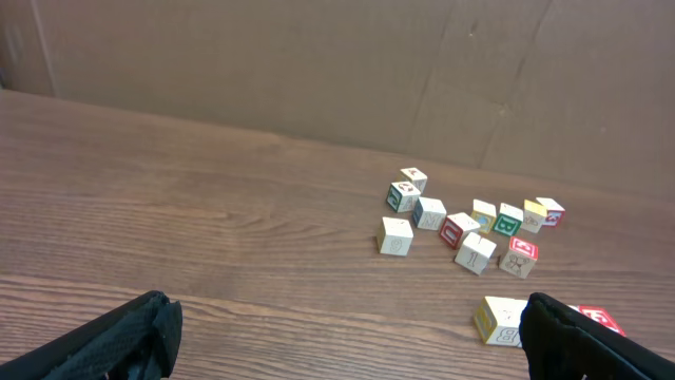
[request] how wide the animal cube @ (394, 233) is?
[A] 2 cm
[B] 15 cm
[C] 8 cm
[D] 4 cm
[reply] D
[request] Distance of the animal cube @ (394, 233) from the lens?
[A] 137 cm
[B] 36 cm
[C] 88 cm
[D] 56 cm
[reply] B
